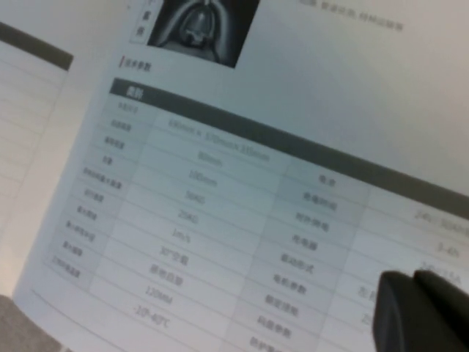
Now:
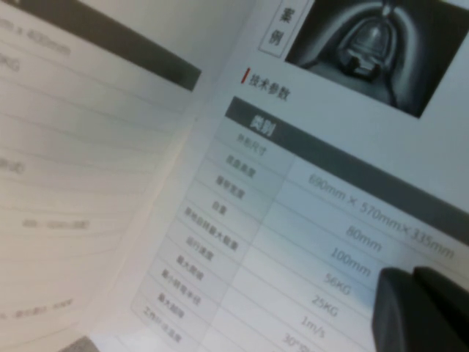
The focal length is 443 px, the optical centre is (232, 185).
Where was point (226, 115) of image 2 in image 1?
[110, 92]
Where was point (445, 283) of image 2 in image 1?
on the gripper
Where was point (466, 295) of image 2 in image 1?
on the gripper
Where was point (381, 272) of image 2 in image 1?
on the gripper
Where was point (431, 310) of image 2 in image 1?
on the gripper
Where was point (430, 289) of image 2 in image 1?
on the gripper
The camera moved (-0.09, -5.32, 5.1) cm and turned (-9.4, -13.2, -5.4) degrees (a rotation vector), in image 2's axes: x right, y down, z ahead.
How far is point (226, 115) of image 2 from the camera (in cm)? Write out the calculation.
Match in image 1: (110, 92)
Lens distortion: small
With the camera's turn undone = (110, 92) rotated by (9.4, 13.2, 5.4) degrees = (224, 10)
Parallax in y = 10 − 115 = -105 px
Pixels from centre = 10 − 185 = -175 px
Depth = (focal length × move down − pixels from centre × move ahead) / parallax = (443 × (-5.32) − (-175) × 5.1) / (-105) = (-2356.76 − (-892.5)) / (-105) = -1464.26 / (-105) = 13.9 cm
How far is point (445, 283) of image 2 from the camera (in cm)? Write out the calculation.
Match in image 1: it moves with the camera, so can't triangulate
Depth by eye ≈ 10.6 cm
